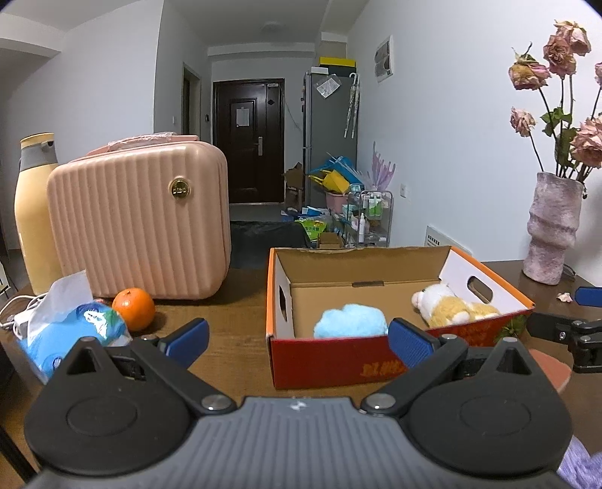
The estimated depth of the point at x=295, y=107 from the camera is 4.2 m.
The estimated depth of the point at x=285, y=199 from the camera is 4.6 m.
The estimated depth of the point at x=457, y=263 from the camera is 0.4 m.
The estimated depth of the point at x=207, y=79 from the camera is 3.7 m.
